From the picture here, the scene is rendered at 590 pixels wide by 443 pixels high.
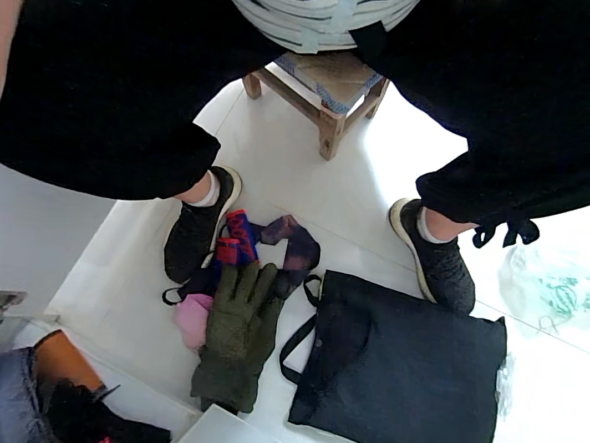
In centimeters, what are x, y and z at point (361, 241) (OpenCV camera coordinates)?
(14.4, 4.2, 71.9)

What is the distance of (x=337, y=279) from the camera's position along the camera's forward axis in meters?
0.605

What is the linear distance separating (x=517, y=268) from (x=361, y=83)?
1.488 ft

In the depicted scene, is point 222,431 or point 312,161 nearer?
point 222,431

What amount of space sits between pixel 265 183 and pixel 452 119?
443 millimetres

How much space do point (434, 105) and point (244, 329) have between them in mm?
484

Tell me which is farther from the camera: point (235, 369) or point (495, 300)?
point (495, 300)

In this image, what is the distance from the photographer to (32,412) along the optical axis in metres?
0.430

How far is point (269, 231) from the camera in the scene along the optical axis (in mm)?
683

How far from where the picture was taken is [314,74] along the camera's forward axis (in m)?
0.509

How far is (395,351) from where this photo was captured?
0.572 meters

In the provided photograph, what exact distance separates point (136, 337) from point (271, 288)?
284 millimetres

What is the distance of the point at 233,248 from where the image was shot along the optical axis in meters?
0.645

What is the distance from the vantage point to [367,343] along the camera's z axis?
0.556m

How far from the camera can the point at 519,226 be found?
0.477 meters

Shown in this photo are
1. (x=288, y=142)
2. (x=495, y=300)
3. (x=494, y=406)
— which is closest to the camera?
(x=494, y=406)

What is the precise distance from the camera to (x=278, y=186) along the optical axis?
0.792 metres

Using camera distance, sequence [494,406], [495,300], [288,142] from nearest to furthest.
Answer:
[494,406]
[495,300]
[288,142]

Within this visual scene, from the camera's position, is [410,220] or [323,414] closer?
[323,414]

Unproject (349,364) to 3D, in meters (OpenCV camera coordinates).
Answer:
(0.089, 0.235, 0.552)

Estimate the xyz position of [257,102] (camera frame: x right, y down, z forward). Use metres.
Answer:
(-0.090, -0.283, 0.796)

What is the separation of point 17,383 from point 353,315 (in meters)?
0.483

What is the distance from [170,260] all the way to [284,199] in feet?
0.937
